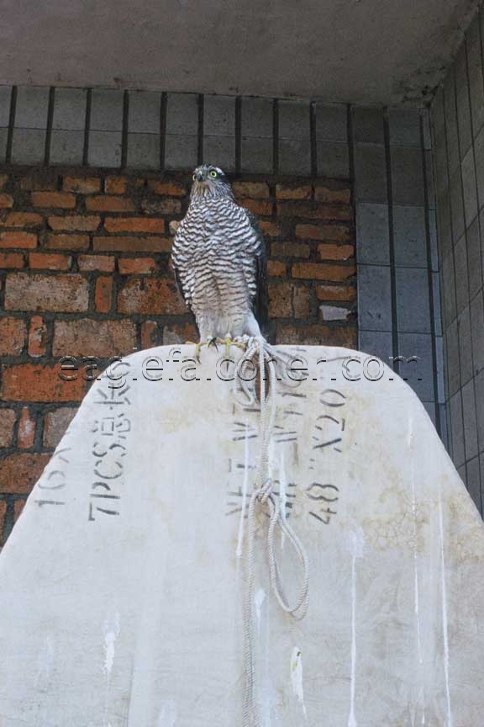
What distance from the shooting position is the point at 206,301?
95.1 inches

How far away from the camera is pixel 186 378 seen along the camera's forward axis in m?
1.53

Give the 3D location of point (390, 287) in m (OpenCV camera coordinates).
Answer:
(0.48, -0.25, 2.81)

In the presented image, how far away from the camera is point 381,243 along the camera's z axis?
2.84 metres

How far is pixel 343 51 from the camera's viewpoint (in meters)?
2.74

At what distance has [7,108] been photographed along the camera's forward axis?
114 inches

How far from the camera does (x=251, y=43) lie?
270 cm

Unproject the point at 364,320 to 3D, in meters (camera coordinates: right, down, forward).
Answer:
(0.39, -0.14, 2.77)

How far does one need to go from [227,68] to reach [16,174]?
77cm

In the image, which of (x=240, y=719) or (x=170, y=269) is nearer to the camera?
(x=240, y=719)

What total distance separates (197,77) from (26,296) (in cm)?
91

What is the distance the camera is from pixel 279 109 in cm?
295

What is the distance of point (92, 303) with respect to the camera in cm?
279

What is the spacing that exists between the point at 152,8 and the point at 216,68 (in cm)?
32

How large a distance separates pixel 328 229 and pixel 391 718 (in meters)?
1.82

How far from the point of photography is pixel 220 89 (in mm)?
2916

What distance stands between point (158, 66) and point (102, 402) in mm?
1663

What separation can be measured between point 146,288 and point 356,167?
0.81m

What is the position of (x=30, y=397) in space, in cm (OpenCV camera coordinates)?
(-66, 11, 270)

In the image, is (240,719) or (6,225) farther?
(6,225)
